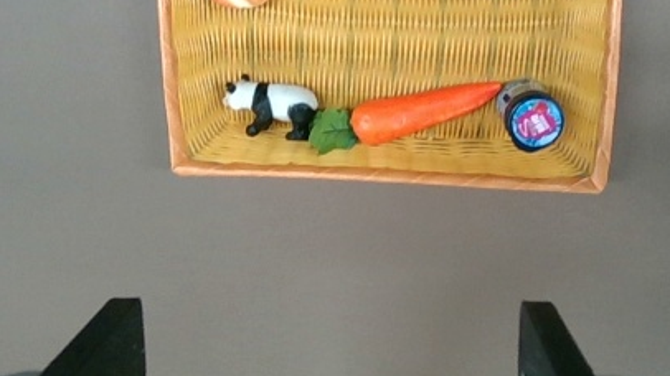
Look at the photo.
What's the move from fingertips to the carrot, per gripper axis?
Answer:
right by 3.3 cm / up by 0.7 cm / forward by 43.7 cm
